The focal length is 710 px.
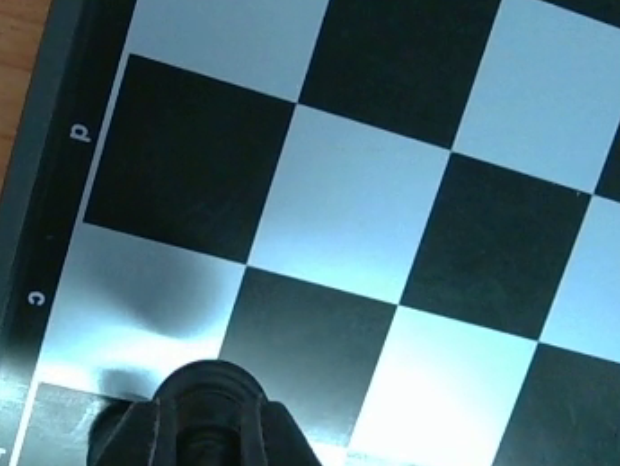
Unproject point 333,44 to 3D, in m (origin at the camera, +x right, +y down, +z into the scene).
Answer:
(0.004, -0.034, 0.128)

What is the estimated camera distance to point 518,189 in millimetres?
144

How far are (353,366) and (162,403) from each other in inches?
2.34

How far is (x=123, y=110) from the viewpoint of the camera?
0.397 feet

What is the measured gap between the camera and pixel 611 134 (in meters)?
0.146

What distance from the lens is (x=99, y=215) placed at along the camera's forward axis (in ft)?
0.407

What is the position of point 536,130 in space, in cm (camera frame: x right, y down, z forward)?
(4.3, -2.0, 14.2)

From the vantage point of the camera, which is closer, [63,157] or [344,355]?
[63,157]

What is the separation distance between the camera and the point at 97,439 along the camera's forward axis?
0.430ft

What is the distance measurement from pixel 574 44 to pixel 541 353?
6.2 cm

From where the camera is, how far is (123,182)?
124 mm

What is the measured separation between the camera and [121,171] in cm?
12.3

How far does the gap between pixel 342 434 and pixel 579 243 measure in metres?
0.061

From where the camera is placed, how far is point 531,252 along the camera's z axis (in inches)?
5.80

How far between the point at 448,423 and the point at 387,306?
0.096 feet

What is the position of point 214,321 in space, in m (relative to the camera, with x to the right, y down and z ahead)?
(-0.018, 0.017, 0.134)

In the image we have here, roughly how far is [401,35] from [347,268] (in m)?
0.045

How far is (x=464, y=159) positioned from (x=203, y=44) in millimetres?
54

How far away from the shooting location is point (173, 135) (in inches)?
4.89
